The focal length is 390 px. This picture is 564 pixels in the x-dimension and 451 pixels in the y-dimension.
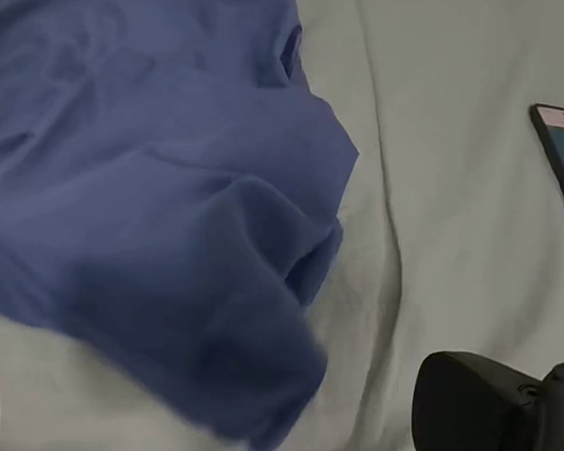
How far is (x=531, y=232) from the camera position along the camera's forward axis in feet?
0.72

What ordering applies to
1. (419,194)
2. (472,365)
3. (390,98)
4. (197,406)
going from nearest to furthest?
(472,365) < (197,406) < (419,194) < (390,98)

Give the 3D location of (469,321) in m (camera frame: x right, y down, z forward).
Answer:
(0.099, 0.051, 0.190)

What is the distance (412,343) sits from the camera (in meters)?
0.18

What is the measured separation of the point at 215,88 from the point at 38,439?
204 mm

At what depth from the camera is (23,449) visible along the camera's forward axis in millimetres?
134

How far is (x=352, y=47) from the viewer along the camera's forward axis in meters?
0.27

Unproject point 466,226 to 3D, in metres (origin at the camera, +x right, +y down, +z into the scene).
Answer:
(0.107, 0.003, 0.214)

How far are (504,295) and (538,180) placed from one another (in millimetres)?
95

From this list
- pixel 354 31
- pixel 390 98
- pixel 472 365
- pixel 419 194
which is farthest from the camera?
pixel 354 31

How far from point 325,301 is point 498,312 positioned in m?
0.10

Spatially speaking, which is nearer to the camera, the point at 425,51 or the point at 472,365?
the point at 472,365

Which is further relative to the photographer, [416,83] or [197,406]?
[416,83]

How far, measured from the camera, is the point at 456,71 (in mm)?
270

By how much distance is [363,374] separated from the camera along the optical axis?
17.4cm

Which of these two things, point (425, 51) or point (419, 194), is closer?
point (419, 194)

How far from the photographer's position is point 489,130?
24.9 centimetres

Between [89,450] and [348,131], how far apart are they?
220mm

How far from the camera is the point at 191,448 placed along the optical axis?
150 mm

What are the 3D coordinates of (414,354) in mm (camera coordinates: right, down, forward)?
(65, 63, 180)

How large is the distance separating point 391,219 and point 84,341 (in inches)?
6.54

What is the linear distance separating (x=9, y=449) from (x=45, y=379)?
41mm

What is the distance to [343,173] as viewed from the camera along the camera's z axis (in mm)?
207
